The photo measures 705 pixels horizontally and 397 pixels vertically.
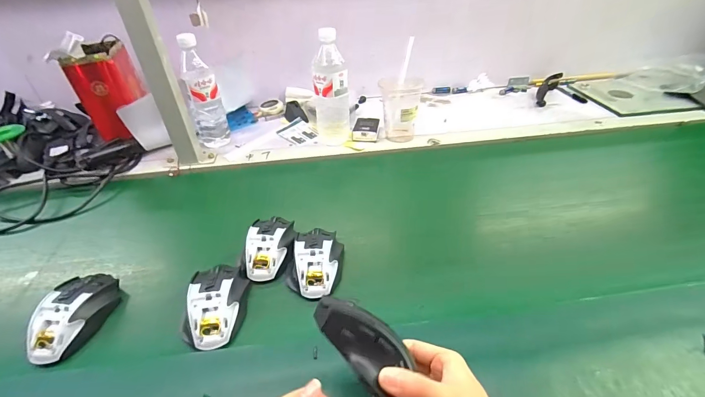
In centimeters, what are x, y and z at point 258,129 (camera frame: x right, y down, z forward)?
(-22.1, -16.3, 82.4)

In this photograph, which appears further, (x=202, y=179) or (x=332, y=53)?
(x=202, y=179)

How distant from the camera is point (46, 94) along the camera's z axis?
854 mm

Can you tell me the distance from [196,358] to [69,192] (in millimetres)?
496

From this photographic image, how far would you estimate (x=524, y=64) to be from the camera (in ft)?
3.099

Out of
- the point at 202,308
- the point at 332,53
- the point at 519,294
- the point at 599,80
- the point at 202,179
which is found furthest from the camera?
the point at 599,80

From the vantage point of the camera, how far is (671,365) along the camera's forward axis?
0.366 meters

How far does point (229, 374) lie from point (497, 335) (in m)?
0.319

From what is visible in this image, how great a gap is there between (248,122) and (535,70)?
779 mm

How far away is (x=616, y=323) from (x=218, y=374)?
45.3cm

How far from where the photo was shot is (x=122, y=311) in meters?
0.455

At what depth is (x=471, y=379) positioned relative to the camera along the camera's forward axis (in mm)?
294

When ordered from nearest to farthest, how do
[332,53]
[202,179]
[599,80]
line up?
[332,53] < [202,179] < [599,80]

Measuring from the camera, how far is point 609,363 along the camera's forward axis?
1.215 ft

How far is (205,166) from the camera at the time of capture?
70.3cm

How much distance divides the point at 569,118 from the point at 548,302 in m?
0.553

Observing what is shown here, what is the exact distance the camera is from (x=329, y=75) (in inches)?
25.98

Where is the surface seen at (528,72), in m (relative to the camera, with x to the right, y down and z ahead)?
(0.482, -0.345, 0.956)

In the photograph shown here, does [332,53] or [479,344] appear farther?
[332,53]

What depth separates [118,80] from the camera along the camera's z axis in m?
0.690

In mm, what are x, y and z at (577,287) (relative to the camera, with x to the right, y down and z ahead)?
(292, 115, 452)

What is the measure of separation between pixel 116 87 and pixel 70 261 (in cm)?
36.0

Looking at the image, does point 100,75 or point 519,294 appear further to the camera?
point 100,75
